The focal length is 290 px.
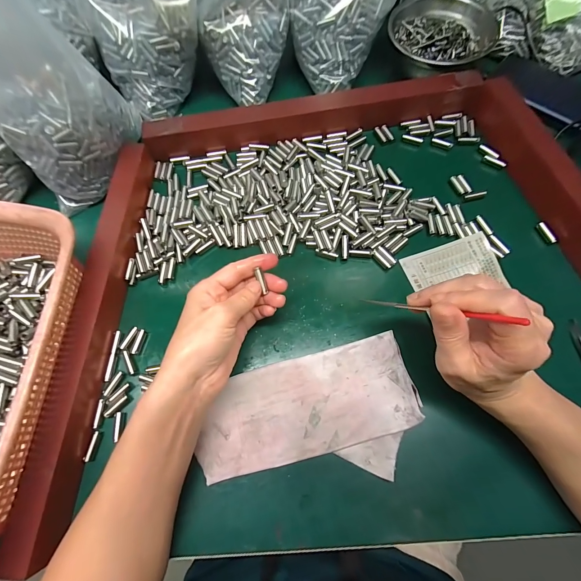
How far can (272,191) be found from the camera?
0.34 metres

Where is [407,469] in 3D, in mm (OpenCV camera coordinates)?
(97, 151, 243)

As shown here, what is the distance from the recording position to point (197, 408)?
0.679 feet

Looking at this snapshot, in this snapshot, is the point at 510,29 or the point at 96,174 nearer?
the point at 96,174

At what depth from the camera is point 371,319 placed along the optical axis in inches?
11.54

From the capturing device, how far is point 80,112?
0.28 m

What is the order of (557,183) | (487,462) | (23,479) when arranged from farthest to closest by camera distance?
(557,183) > (487,462) > (23,479)

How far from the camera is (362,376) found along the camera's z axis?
0.885ft

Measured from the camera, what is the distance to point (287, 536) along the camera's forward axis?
8.76 inches

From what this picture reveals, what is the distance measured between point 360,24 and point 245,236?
0.28m

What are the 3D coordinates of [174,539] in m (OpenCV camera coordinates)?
(-0.092, 0.197, 0.213)

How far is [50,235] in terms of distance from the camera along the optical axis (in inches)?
10.23

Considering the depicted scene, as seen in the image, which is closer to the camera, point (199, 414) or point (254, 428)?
point (199, 414)

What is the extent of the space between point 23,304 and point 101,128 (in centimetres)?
19.3

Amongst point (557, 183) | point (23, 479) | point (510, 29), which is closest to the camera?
point (23, 479)

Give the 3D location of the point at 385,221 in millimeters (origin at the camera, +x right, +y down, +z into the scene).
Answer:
(103, -75, 331)

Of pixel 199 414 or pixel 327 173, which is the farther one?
pixel 327 173

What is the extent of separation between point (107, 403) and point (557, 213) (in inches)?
19.06

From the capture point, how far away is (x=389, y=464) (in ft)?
0.79

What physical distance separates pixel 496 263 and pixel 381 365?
0.518ft

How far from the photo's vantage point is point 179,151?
37.3 centimetres

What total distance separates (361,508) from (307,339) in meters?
0.15

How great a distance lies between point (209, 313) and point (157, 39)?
0.33 m
